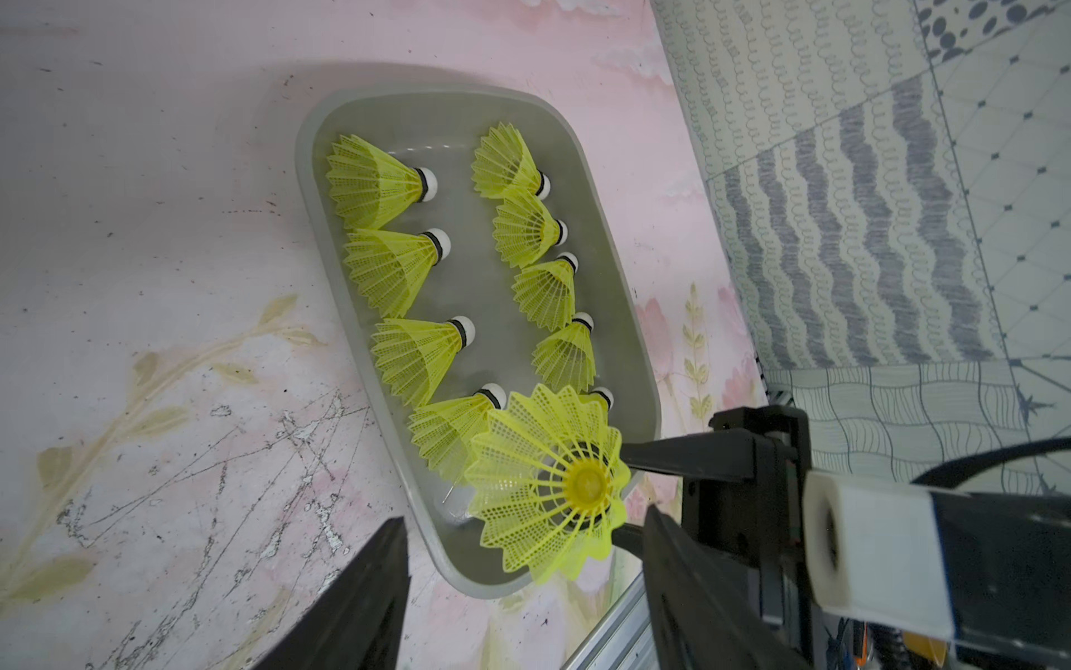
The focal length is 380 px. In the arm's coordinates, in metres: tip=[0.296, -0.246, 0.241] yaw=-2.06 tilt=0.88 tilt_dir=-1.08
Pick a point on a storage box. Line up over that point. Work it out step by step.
Storage box: at (474, 289)
Going straight down, the gripper lands at: (357, 461)
Offset right in the picture ~ 0.087 m
Offset up in the picture ~ 0.138 m
Picture right, in the arm's axes = (cos(yaw), sin(yaw)) = (cos(-2.06), sin(-2.06)) = (-0.470, -0.883)
Picture up, in the arm's axes = (-sin(yaw), cos(yaw)) = (0.883, -0.470)
Move = offset right * picture right + offset up * picture up = 0.087 * (-0.470, -0.883) + 0.138 * (0.883, -0.470) = (0.081, -0.142) m
New position = tip + move = (0.296, -0.246) + (0.081, -0.142) = (0.377, -0.388) m
Distance to move = sqrt(0.081**2 + (-0.142)**2) = 0.163 m
Lined up before the move (within 0.02 m)? 0.163 >= 0.02, so no
